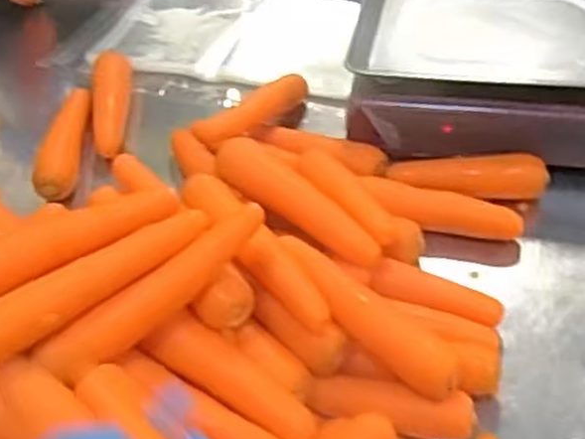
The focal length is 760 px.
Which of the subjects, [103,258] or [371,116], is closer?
[103,258]

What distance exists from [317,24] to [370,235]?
1.469 feet

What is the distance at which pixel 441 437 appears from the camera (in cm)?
61.2

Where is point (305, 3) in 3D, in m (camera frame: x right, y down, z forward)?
(0.018, -0.302, 1.045)

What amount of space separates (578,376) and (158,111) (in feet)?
1.96

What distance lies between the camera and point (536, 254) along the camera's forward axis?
736 mm

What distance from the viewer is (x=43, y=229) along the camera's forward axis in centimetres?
62.0

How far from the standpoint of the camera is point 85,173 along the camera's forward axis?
3.088 ft

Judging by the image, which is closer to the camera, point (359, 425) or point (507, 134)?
point (359, 425)

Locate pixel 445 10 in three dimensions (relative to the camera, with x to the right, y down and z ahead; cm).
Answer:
(18.0, -24.6, 86.9)

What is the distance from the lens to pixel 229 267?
0.60 meters

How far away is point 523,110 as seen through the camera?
0.79 metres

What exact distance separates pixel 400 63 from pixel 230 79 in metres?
0.26

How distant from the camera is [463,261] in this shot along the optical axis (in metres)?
0.74

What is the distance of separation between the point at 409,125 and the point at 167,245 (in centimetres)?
35.0

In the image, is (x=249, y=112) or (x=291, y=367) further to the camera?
(x=249, y=112)

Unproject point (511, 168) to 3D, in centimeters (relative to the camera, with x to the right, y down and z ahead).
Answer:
(22.9, -5.3, 77.4)

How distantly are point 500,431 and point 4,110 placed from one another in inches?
35.66

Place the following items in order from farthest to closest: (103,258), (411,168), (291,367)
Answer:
1. (411,168)
2. (291,367)
3. (103,258)

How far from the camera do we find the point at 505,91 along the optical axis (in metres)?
0.80

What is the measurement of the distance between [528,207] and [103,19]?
2.244ft

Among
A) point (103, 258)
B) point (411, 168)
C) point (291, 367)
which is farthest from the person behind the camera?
point (411, 168)

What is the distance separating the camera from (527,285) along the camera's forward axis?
71.6 centimetres
